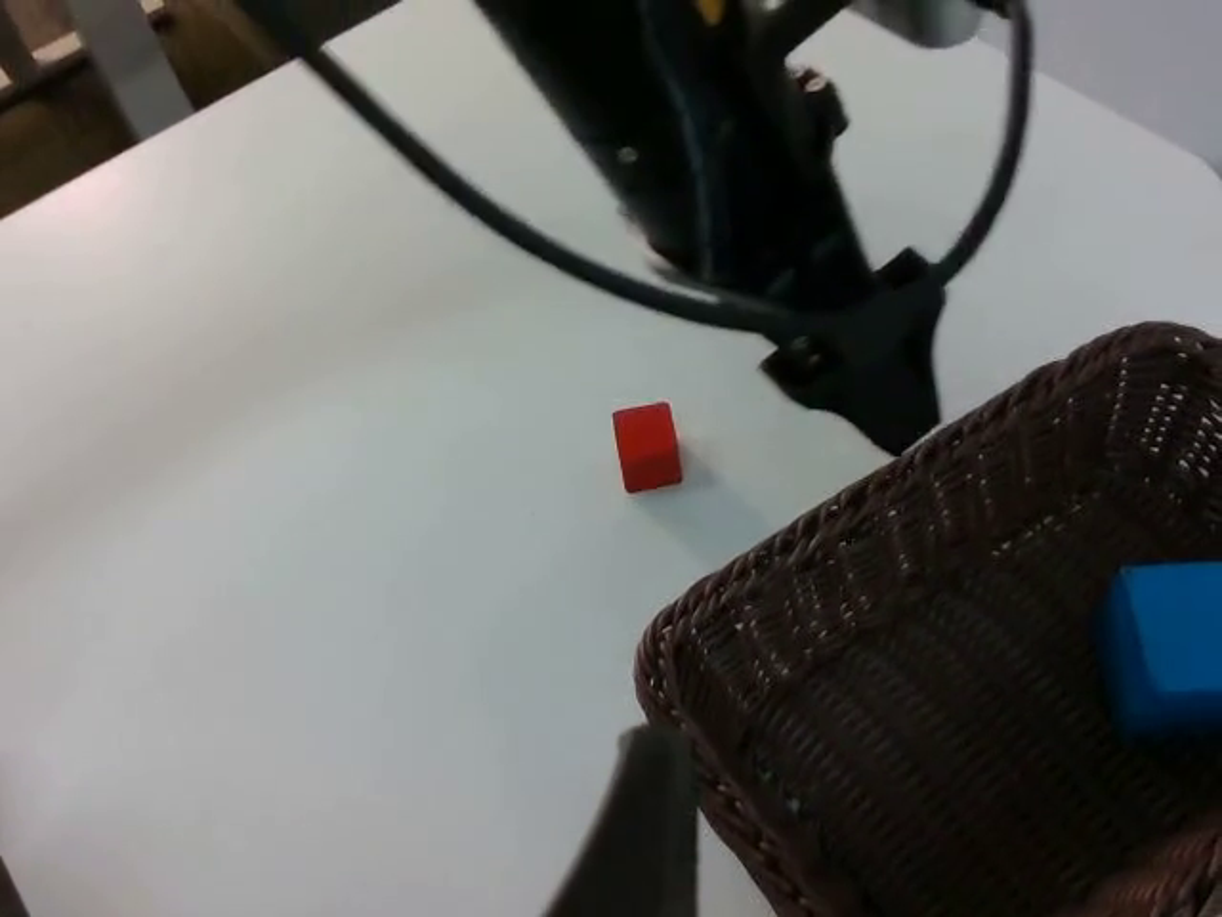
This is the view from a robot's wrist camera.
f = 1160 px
Looking at the blue cube located at <1161, 652> and the small red cube located at <648, 446>, the camera sits closer to the blue cube.
